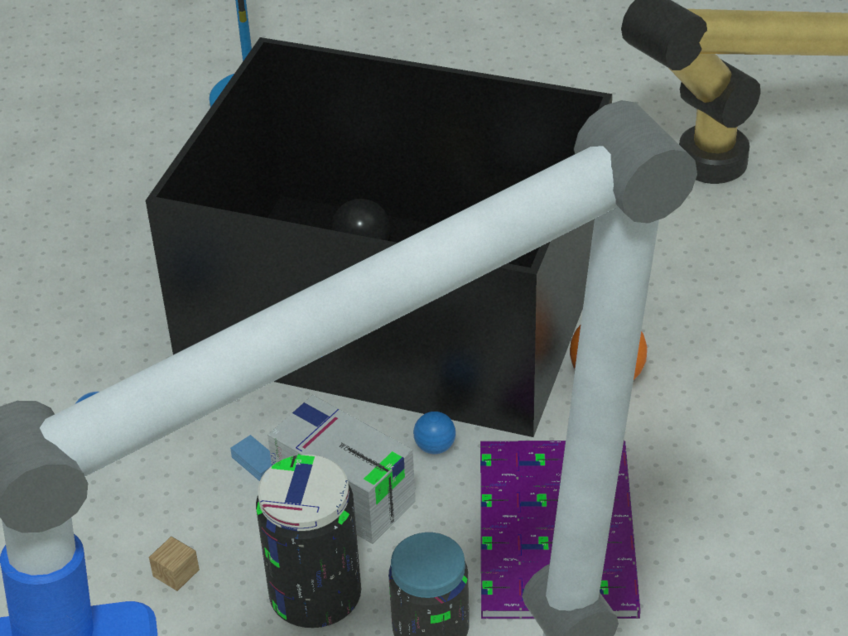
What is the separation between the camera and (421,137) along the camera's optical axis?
1.916 m

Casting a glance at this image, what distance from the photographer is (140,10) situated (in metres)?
2.359

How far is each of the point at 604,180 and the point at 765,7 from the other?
4.448 ft

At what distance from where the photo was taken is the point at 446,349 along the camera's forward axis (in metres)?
1.702

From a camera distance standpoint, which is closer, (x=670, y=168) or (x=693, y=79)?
(x=670, y=168)

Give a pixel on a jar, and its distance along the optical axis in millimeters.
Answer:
(309, 541), 1489 millimeters

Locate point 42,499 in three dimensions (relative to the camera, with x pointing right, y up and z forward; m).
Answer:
(-0.222, -0.106, 1.001)

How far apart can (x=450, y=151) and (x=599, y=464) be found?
2.493ft

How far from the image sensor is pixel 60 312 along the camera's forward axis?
190.8 centimetres

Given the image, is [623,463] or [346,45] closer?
[623,463]

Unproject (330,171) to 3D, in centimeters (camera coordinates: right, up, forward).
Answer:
(-10.8, 17.0, 199.3)

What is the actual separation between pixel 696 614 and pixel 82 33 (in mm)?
1221

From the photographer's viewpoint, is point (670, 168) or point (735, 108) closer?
point (670, 168)

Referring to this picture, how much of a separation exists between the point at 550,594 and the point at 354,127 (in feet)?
2.507

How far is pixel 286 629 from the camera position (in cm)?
157.8

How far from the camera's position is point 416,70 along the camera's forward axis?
73.08 inches

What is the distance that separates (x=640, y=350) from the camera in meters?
1.757

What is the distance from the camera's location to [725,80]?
1.949m
